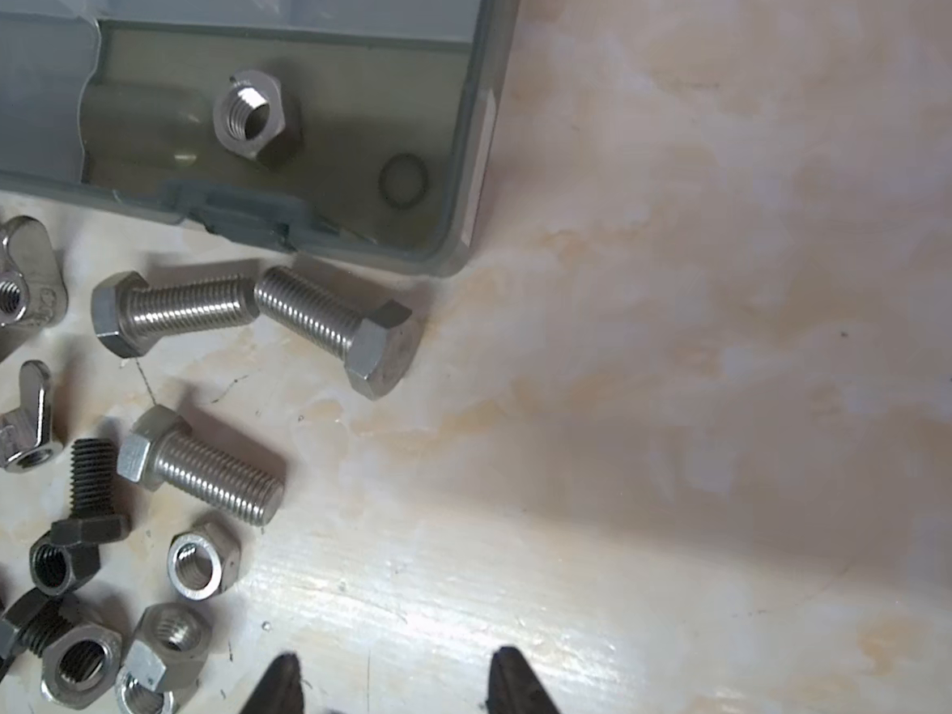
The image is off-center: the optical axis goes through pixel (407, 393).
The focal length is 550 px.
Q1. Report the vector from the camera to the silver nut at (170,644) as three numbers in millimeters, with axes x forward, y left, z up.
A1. [188, 80, -85]

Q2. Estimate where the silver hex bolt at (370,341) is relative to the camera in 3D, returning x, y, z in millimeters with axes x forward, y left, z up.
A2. [149, 8, 10]

